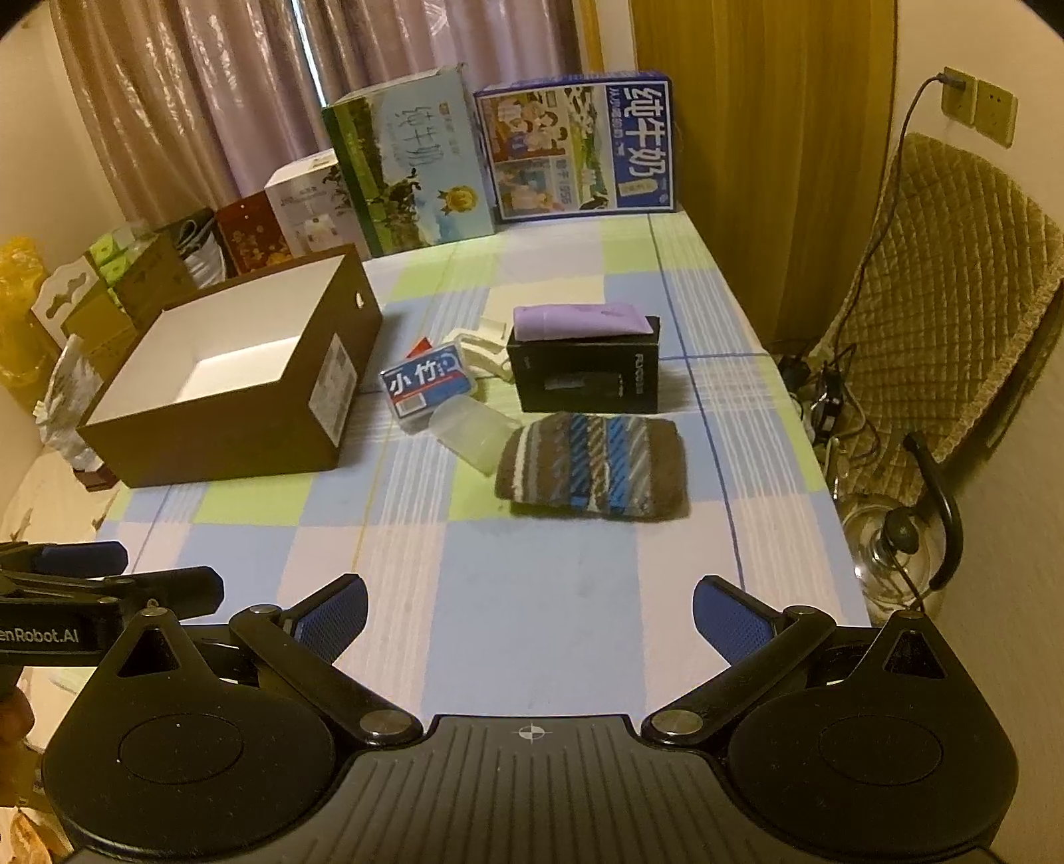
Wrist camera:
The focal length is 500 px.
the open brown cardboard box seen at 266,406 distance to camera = 39.2 cm
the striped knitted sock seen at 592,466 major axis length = 14.7 cm
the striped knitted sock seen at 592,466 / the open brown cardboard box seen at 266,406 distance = 28.4 cm
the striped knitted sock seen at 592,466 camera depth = 38.1 cm
